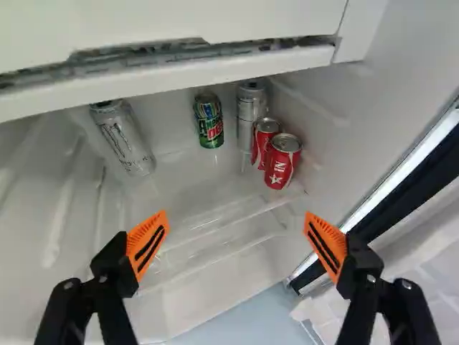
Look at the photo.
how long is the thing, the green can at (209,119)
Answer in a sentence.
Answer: Lengthwise, the green can at (209,119) comes in at around 12.6 centimetres.
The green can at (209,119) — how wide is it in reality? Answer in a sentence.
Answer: In reality, the green can at (209,119) is 6.1 centimetres wide.
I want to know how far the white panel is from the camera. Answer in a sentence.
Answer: The estimated depth of the white panel from the camera is 12.7 centimetres.
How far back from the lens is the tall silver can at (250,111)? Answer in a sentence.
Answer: The range from the camera to the tall silver can at (250,111) is 34.8 centimetres.
